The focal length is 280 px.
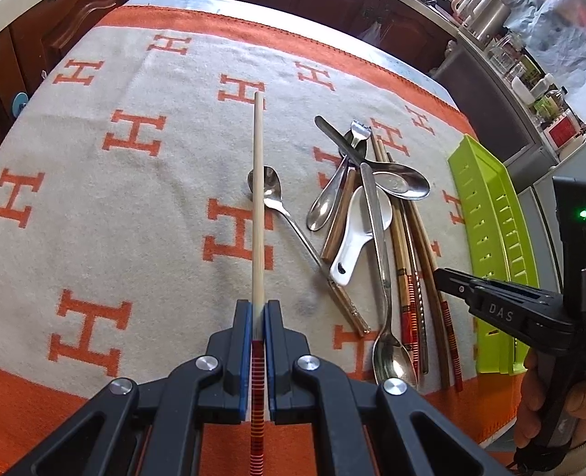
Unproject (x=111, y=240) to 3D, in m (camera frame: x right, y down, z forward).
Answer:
(-0.111, 0.002, 0.147)

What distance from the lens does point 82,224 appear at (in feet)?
0.47

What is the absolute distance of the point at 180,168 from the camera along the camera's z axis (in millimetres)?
184

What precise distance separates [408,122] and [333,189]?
0.694 feet

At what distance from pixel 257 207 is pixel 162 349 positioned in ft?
0.31

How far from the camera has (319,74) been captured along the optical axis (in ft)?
1.00

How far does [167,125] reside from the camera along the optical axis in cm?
19.4

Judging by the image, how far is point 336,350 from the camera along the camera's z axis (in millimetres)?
176

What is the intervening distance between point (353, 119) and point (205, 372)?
0.954ft

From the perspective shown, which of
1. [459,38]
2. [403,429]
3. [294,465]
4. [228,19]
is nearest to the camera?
[403,429]

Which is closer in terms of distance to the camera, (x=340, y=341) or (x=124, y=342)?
(x=124, y=342)

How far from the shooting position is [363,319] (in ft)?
0.63

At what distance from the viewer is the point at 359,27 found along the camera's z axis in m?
0.85

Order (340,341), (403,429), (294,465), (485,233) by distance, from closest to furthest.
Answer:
(403,429)
(294,465)
(340,341)
(485,233)

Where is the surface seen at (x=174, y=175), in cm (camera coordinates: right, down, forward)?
(-8.2, -4.4, 18.1)

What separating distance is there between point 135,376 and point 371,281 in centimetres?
17.4

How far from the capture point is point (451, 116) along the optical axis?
0.44 m

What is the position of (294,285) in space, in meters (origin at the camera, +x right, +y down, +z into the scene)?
(0.001, 0.031, 0.183)

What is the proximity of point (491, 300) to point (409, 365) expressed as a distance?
0.08 m

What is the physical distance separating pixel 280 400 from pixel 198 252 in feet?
0.40

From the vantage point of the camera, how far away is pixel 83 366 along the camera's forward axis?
112mm

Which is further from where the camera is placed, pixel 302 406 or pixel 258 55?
pixel 258 55

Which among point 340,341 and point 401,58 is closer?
point 340,341
